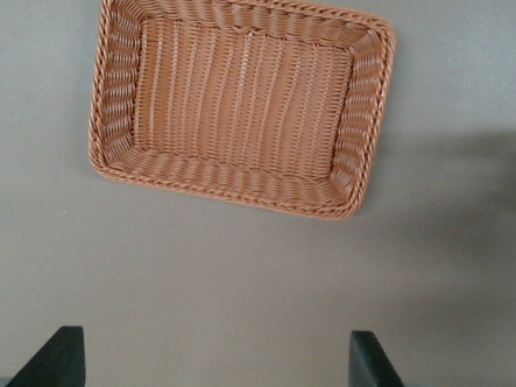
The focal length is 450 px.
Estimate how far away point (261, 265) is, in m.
0.64
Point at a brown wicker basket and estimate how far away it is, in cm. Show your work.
Position in the image: (114, 76)
Edges: (94, 70), (380, 122)
Size in pixels = √((380 − 94)² + (122 − 70)²) = 291 px
True size ≈ 34.5 cm
Depth = focal length × true size ÷ size in pixels = 450 × 34.5 ÷ 291 = 53.4 cm
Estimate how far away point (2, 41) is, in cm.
59.2
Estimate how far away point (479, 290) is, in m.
0.63
